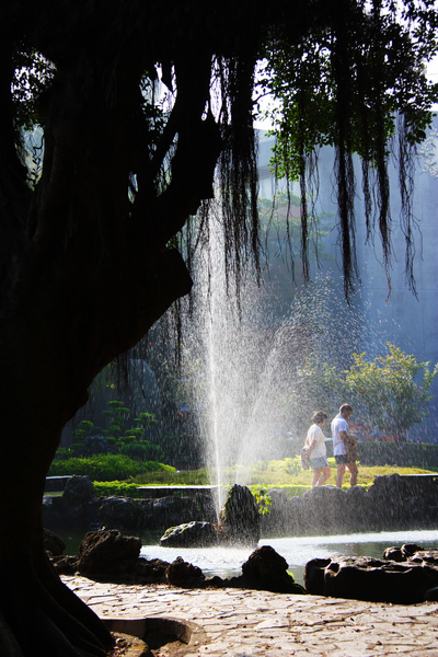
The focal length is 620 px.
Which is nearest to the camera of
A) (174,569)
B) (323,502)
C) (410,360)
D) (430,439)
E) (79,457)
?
(174,569)

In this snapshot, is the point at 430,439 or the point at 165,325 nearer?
the point at 165,325

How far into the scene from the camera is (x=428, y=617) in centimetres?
482

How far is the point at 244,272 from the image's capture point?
13.8 feet

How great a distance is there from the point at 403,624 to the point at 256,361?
2635 centimetres

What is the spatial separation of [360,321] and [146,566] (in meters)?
34.2

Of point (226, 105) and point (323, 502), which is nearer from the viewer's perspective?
point (226, 105)

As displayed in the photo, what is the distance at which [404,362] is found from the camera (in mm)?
27781

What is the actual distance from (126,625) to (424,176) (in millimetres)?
40504

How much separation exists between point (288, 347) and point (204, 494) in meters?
21.0

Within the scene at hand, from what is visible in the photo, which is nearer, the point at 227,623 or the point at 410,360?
the point at 227,623

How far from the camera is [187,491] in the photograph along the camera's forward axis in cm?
1409

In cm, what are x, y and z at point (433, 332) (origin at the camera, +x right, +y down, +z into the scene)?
(1370, 25, 3950)

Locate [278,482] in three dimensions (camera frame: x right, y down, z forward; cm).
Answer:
(161, 416, 1669)

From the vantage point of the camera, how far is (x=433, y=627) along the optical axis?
14.7 ft

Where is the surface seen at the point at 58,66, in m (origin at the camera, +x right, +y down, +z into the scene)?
(-0.92, -1.51, 3.55)

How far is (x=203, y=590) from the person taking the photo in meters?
6.12

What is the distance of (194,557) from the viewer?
30.9 feet

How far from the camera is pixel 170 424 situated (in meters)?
29.4

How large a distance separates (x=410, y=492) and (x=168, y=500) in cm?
540

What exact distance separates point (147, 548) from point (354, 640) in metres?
7.12

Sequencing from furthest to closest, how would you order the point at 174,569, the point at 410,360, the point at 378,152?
the point at 410,360
the point at 174,569
the point at 378,152

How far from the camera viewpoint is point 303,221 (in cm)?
384
